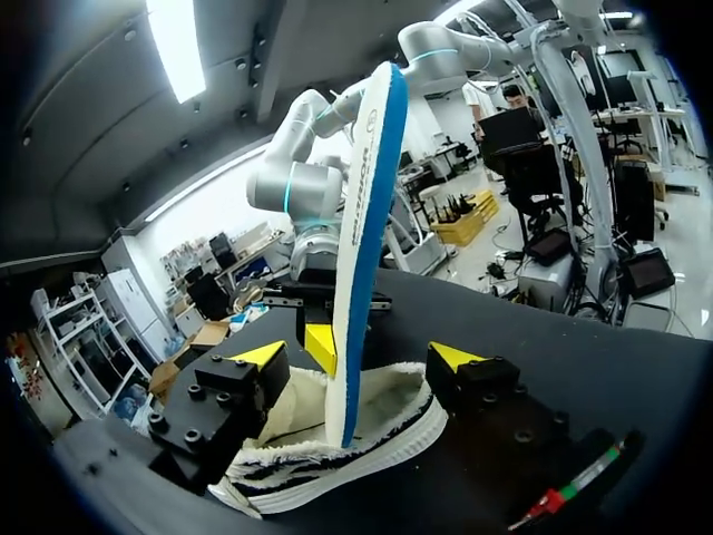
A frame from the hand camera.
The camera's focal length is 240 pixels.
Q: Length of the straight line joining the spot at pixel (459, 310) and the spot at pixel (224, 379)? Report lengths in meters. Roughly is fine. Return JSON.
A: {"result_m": 0.3}
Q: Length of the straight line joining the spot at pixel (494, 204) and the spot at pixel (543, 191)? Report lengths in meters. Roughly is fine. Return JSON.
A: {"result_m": 1.3}
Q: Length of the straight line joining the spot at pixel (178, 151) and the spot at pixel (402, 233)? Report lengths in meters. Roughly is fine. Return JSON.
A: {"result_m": 4.3}
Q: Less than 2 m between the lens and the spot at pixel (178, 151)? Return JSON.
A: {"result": false}
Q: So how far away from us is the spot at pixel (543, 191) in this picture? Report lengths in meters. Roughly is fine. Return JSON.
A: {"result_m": 1.2}
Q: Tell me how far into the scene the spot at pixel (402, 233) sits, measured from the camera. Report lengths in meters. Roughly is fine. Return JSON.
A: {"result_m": 2.0}
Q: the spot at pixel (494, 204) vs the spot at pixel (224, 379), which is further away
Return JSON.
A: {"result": "spot at pixel (494, 204)"}
